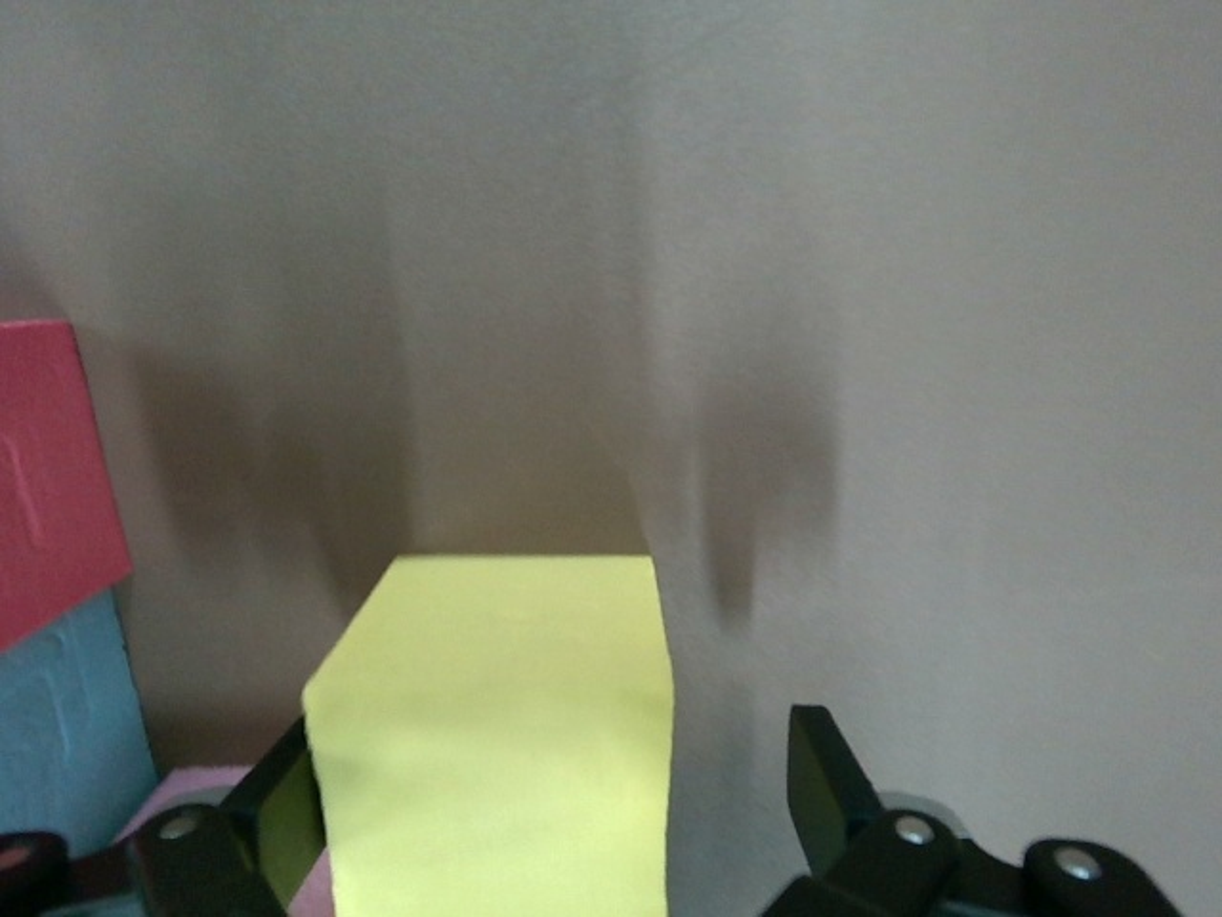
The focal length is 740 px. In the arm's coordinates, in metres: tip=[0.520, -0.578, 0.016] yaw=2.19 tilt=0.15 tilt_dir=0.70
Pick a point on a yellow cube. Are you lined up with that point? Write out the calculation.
Yellow cube: pixel (493, 736)
Spot straight below the gripper: (570, 746)
Gap right in the picture ≈ -0.010 m
Gap up in the picture ≈ 0.028 m
Picture right, in the arm's axes = (cos(yaw), sin(yaw)) = (cos(2.19), sin(2.19)) = (-0.580, 0.814)
Picture up, in the arm's axes = (-sin(yaw), cos(yaw)) = (-0.814, -0.580)
Move = gap right × picture right + gap up × picture up = -0.010 × (-0.580, 0.814) + 0.028 × (-0.814, -0.580) = (-0.017, -0.024) m
New position = tip + move = (0.520, -0.578) + (-0.017, -0.024) = (0.503, -0.602) m
Length of the move = √((-0.017)² + (-0.024)²) = 0.029 m
Lined up (within 0.02 m)? 0.029 ≥ 0.02, so no
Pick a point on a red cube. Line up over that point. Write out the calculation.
Red cube: pixel (56, 497)
Spot straight below the gripper: (570, 746)
Gap right in the picture ≈ -0.109 m
Gap up in the picture ≈ 0.058 m
Picture right, in the arm's axes = (cos(yaw), sin(yaw)) = (cos(2.19), sin(2.19)) = (-0.580, 0.814)
Picture up, in the arm's axes = (-sin(yaw), cos(yaw)) = (-0.814, -0.580)
Move = gap right × picture right + gap up × picture up = -0.109 × (-0.580, 0.814) + 0.058 × (-0.814, -0.580) = (0.016, -0.122) m
New position = tip + move = (0.520, -0.578) + (0.016, -0.122) = (0.536, -0.700) m
Length of the move = √(0.016² + (-0.122)²) = 0.123 m
Lined up before moving (within 0.02 m)? 0.123 ≥ 0.02, so no
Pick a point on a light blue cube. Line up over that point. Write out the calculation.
Light blue cube: pixel (67, 715)
Spot straight below the gripper: (570, 746)
Gap right in the picture ≈ -0.111 m
Gap up in the picture ≈ 0.009 m
Picture right, in the arm's axes = (cos(yaw), sin(yaw)) = (cos(2.19), sin(2.19)) = (-0.580, 0.814)
Picture up, in the arm's axes = (-sin(yaw), cos(yaw)) = (-0.814, -0.580)
Move = gap right × picture right + gap up × picture up = -0.111 × (-0.580, 0.814) + 0.009 × (-0.814, -0.580) = (0.057, -0.096) m
New position = tip + move = (0.520, -0.578) + (0.057, -0.096) = (0.577, -0.674) m
Length of the move = √(0.057² + (-0.096)²) = 0.112 m
Lined up before moving (within 0.02 m)? 0.112 ≥ 0.02, so no
